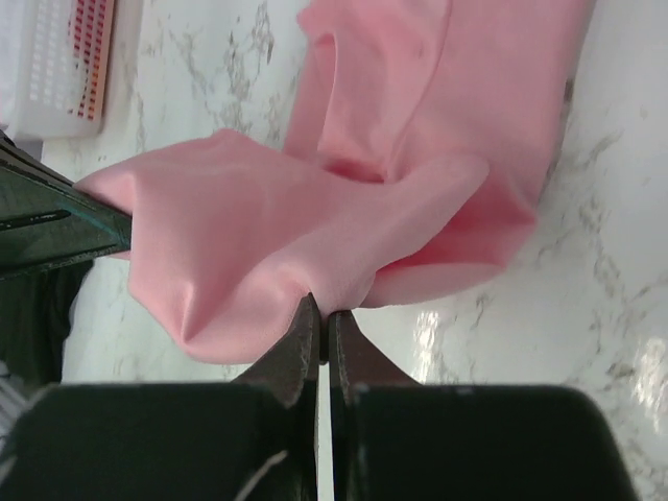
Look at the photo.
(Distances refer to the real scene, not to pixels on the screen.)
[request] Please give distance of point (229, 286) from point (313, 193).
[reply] 83 mm
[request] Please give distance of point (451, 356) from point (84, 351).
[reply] 477 mm
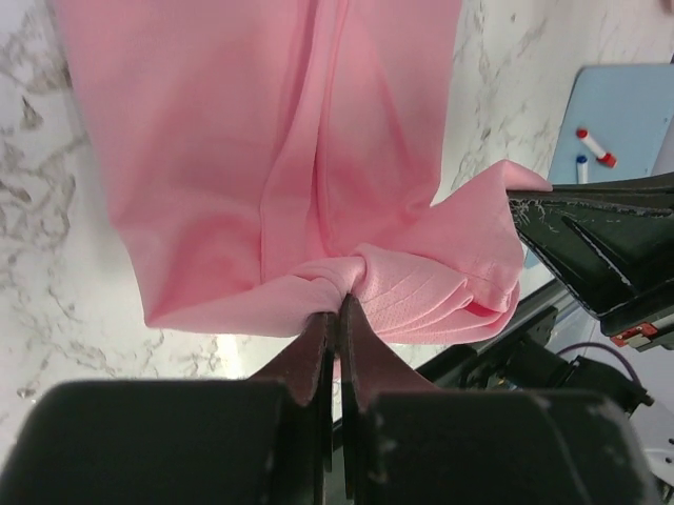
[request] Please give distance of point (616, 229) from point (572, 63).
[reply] 245 mm
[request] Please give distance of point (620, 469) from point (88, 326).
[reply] 225 mm
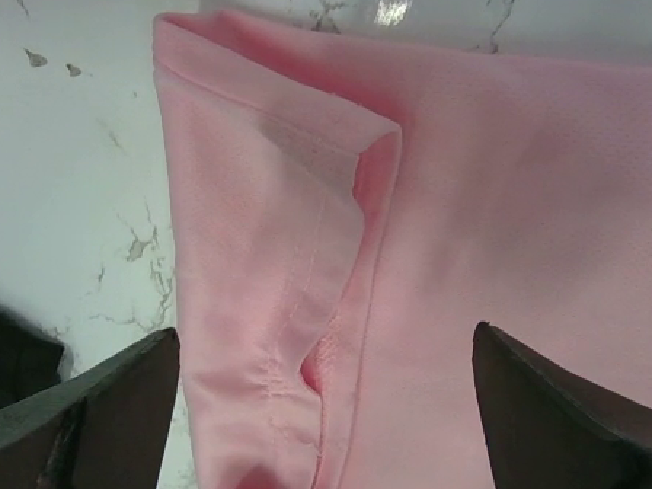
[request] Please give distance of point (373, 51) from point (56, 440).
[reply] 116 mm
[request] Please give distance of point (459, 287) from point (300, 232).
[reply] 51 mm
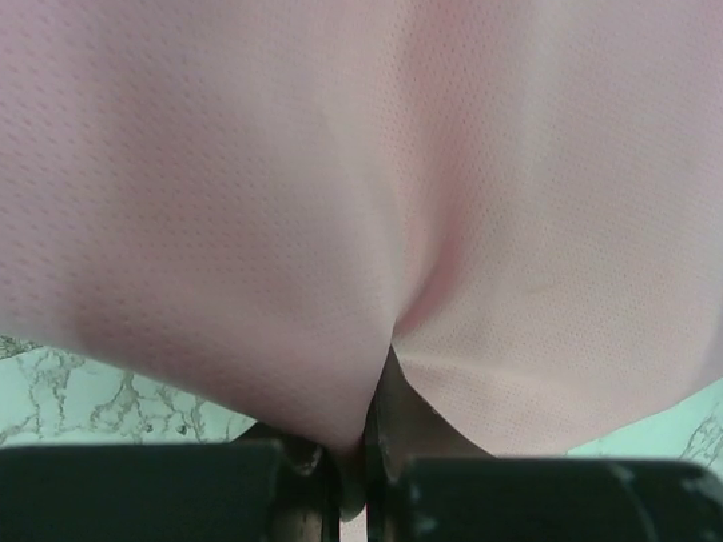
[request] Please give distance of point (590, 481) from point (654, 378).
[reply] 163 mm
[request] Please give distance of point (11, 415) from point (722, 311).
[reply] 215 mm
